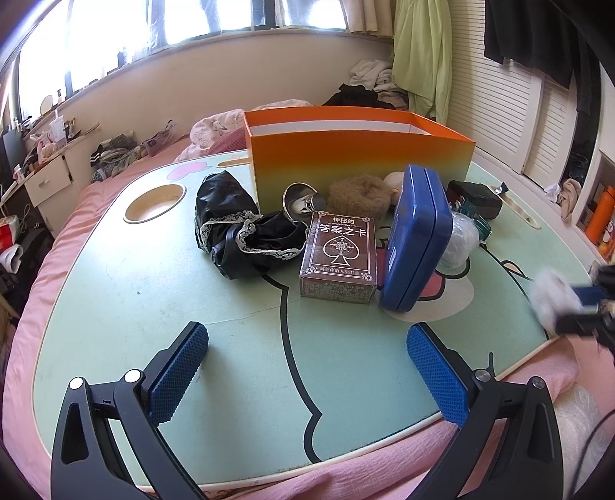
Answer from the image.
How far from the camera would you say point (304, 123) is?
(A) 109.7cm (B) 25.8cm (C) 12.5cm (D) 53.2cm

B

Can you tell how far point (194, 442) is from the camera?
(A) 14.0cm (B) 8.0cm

B

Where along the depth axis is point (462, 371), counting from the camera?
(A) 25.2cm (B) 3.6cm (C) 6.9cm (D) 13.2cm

C

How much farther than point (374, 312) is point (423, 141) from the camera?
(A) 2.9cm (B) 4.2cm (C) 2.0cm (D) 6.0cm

B

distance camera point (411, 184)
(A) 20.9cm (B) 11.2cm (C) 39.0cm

B

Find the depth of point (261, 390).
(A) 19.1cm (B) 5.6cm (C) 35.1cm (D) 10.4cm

D

